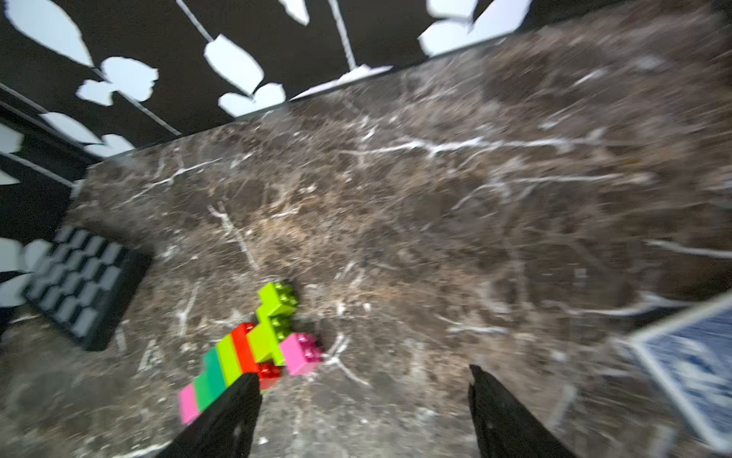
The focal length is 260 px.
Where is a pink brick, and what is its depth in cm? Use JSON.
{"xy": [298, 349], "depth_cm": 25.1}
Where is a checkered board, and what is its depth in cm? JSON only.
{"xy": [85, 280], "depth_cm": 41.8}
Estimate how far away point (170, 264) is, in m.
0.41
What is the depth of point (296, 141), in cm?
40.7
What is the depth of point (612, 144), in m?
0.25
